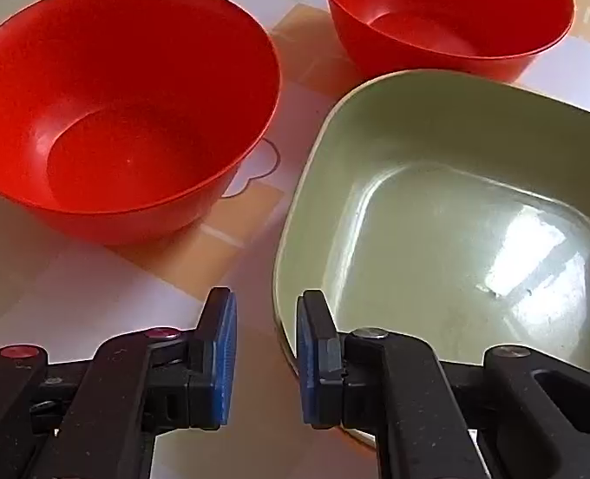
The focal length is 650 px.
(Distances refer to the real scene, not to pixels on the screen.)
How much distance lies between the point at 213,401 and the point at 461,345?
0.388 feet

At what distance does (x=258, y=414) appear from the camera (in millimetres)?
208

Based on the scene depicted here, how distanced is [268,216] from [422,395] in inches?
6.71

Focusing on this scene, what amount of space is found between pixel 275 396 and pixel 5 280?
10.9 cm

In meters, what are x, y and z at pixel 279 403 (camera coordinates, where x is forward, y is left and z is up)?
(0.211, 0.005, -0.055)

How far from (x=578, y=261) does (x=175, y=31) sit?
0.18 m

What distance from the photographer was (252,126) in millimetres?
227

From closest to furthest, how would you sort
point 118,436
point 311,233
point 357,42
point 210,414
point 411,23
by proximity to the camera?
1. point 118,436
2. point 210,414
3. point 311,233
4. point 357,42
5. point 411,23

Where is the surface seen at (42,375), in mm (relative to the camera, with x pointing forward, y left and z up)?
(91, 37, -21)

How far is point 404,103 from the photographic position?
0.23 meters

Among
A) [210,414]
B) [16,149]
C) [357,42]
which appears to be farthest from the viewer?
[357,42]

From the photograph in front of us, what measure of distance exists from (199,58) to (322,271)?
10.6 cm

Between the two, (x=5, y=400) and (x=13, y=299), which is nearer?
(x=5, y=400)

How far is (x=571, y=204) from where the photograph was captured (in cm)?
23.3

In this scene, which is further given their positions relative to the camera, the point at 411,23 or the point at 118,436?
the point at 411,23

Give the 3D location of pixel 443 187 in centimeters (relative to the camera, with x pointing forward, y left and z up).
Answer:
(23.6, -5.5, 1.8)

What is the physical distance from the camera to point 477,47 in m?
0.31

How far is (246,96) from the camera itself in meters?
0.24

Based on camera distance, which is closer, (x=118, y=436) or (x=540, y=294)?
(x=118, y=436)

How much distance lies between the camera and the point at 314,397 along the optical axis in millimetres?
109

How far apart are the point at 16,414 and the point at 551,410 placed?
70 millimetres

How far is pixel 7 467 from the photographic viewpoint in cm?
7.3

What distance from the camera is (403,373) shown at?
0.307 feet
